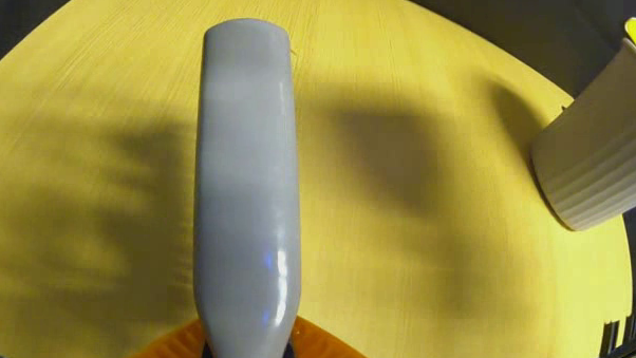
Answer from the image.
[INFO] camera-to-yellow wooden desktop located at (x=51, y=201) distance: 189 mm.
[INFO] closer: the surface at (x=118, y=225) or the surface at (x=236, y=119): The surface at (x=236, y=119).
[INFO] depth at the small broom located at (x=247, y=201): 106 mm.
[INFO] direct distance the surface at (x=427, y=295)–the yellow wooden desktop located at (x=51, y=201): 317 mm.
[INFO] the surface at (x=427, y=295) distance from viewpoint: 273 mm.
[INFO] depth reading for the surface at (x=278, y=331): 99 mm.
